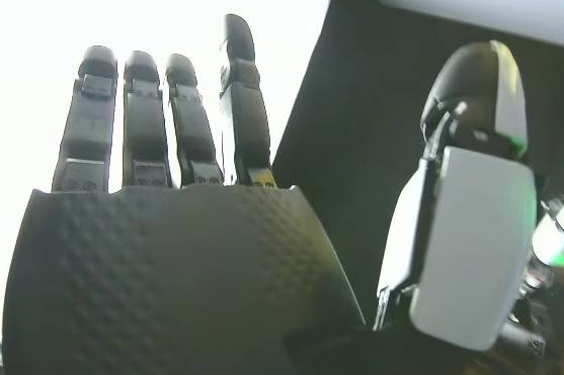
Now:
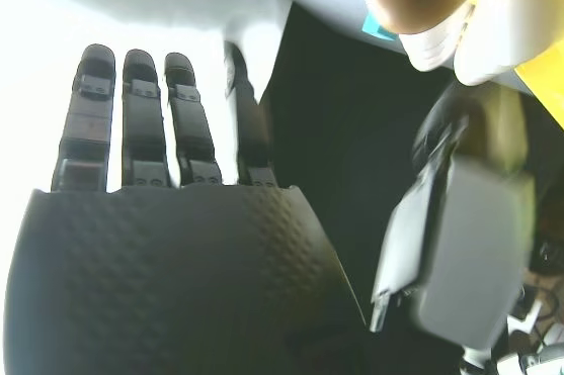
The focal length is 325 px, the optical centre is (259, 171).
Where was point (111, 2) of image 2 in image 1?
out of view
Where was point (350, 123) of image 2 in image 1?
[391, 86]
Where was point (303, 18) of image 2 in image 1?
out of view
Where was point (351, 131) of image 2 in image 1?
[392, 93]
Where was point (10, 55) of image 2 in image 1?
out of view
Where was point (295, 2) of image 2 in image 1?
out of view
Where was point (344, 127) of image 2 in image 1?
[385, 90]
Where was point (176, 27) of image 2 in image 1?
out of view
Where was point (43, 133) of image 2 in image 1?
[130, 29]
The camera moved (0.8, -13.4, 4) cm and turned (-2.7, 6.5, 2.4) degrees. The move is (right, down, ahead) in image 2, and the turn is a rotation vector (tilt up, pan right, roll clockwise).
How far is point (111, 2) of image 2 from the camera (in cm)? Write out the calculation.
In image 1: out of view, so can't triangulate
Depth by eye ≈ 28.4 cm
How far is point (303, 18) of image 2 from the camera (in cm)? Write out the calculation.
In image 1: out of view, so can't triangulate
Depth by eye ≈ 59.4 cm
